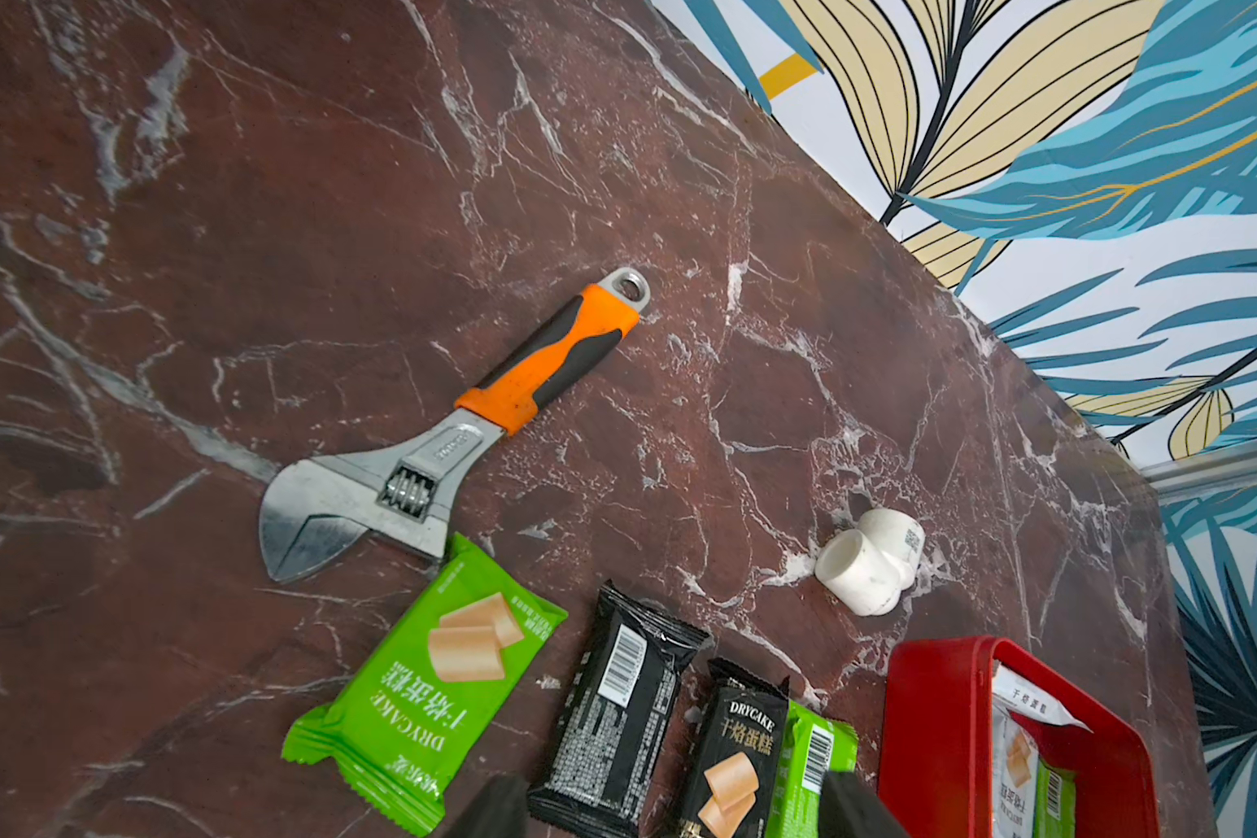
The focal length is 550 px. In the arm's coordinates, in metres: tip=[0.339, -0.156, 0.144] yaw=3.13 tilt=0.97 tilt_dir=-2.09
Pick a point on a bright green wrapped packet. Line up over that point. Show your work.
Bright green wrapped packet: at (432, 684)
Spot straight below the gripper: (472, 747)
Offset right in the image ≈ -0.015 m
Offset up in the image ≈ 0.018 m
Image right, in the arm's axes = (cos(yaw), sin(yaw)) = (cos(3.13), sin(3.13)) = (-1.000, 0.012)
Image up, in the arm's axes = (-sin(yaw), cos(yaw)) = (-0.012, -1.000)
Move = offset right × image right + offset up × image up = -0.015 × (-1.000, 0.012) + 0.018 × (-0.012, -1.000) = (0.015, -0.018) m
Target = tip + move = (0.339, -0.156) + (0.015, -0.018) = (0.354, -0.174) m
Distance to move = √(0.015² + (-0.018)²) = 0.023 m
Already lined up (within 0.02 m)? 0.023 ≥ 0.02, so no
